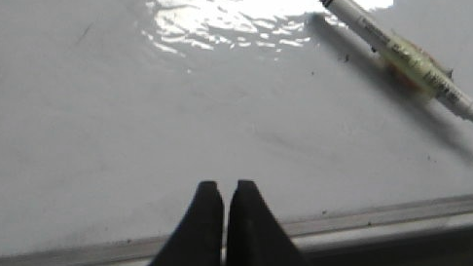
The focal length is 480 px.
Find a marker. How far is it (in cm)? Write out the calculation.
Position in the image: (415, 63)
Edge pixels: (405, 75), (423, 51)
Size in pixels = sqrt((423 - 405)^2 + (75 - 51)^2) = 30 px
Physical size ≈ 1.9 cm
Distance from the camera = focal length * physical size / size in pixels = 480 * 1.9 / 30 = 30.4 cm
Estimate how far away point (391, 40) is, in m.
0.296
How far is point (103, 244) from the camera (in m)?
0.252
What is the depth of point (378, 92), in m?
0.308
